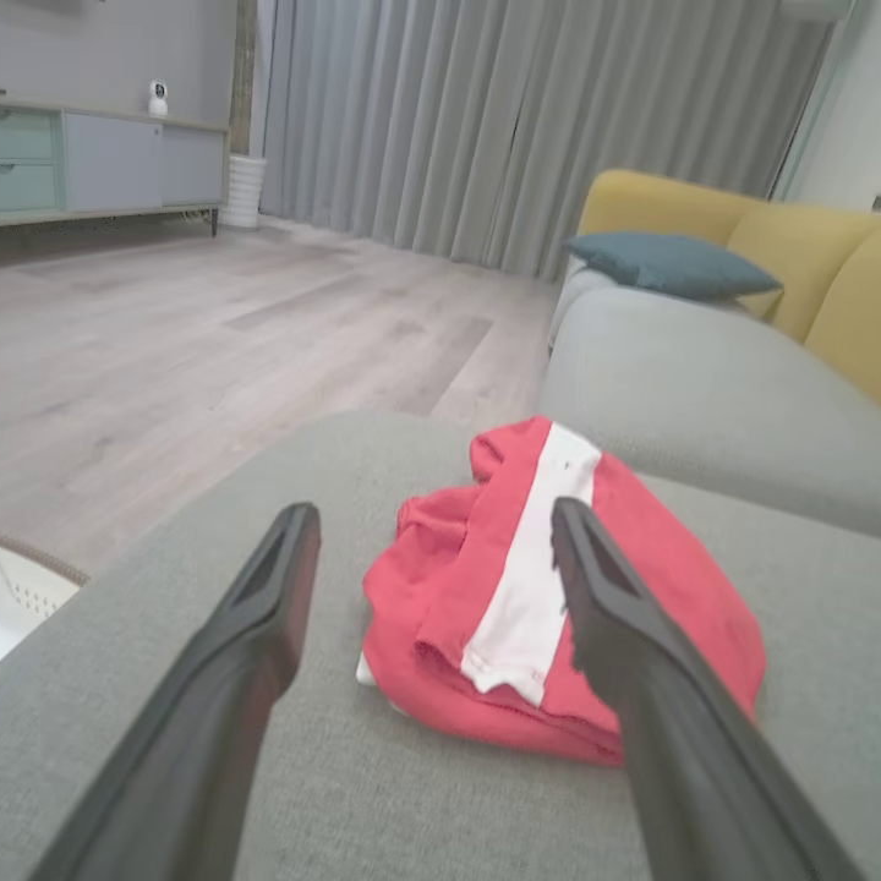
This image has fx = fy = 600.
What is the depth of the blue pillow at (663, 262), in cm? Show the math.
True span ≈ 63.1 cm
Edges: (567, 243), (779, 286)
Span in the image = √((779 − 567)² + (286 − 243)²) = 216 px
Depth = focal length × true span / span in the image = 600 × 63.1 / 216 = 175.3 cm
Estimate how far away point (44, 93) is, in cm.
215.5
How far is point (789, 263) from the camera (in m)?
1.743
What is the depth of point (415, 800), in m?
0.226
